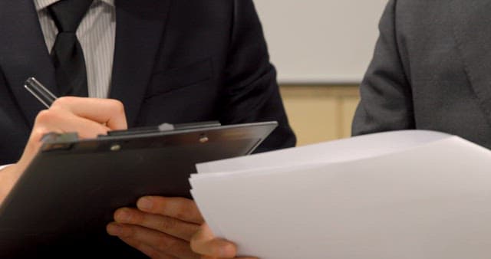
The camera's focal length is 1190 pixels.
### What depth would a depth sensor at the camera report for the pen in meters? Reply in plain English.
The image puts the pen at a depth of 1.24 metres.

### Depth check: which is nearer the camera, the spot at pixel column 219, row 14 or the spot at pixel column 360, row 190? Reply in plain English.
Depth-wise, of the spot at pixel column 219, row 14 and the spot at pixel column 360, row 190, the nearer is the spot at pixel column 360, row 190.

### The spot at pixel column 427, row 109 from the spot at pixel column 360, row 190, distance in meters? Reply in plain English.
Measured in 3D, the distance from the spot at pixel column 427, row 109 to the spot at pixel column 360, row 190 is 0.42 metres.

### The spot at pixel column 427, row 109 is how far from the camera in meters? Reply in plain English.
The spot at pixel column 427, row 109 sits 1.41 metres from the camera.

### is the spot at pixel column 1, row 80 closer than 0.6 metres to the camera
No

### Please give distance of the spot at pixel column 1, row 80 from the pen @ column 40, row 91. In meters, please. Reply in plain English.
Straight-line distance, the spot at pixel column 1, row 80 to the pen @ column 40, row 91: 0.19 metres.

